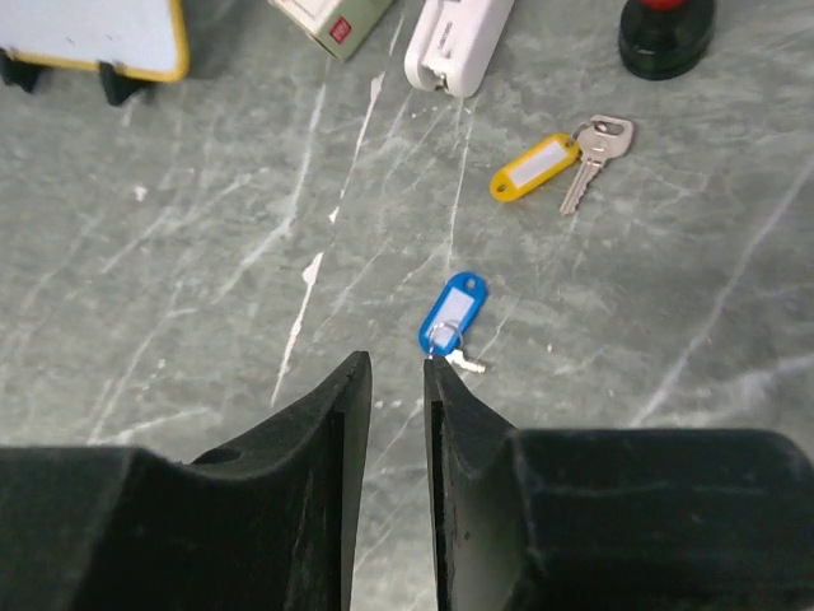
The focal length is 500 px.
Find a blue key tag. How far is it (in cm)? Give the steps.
Position in the image: (455, 308)
Endpoints: (435, 304), (470, 324)
Size in pixels = √((470 - 435)² + (324 - 304)²) = 40 px
Actual size ≈ 2.2 cm
Depth = focal length × actual size / size in pixels = 500 × 2.2 / 40 = 27.5 cm
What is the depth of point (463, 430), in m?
0.086
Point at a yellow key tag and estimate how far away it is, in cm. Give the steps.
Position in the image: (555, 153)
Endpoints: (493, 195), (574, 141)
Size in pixels = √((574 - 493)² + (195 - 141)²) = 97 px
Actual size ≈ 4.8 cm
Depth = focal length × actual size / size in pixels = 500 × 4.8 / 97 = 24.7 cm
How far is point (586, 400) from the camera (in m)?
0.235
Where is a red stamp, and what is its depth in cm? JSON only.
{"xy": [340, 31], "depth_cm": 29.7}
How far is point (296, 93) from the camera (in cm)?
33.2
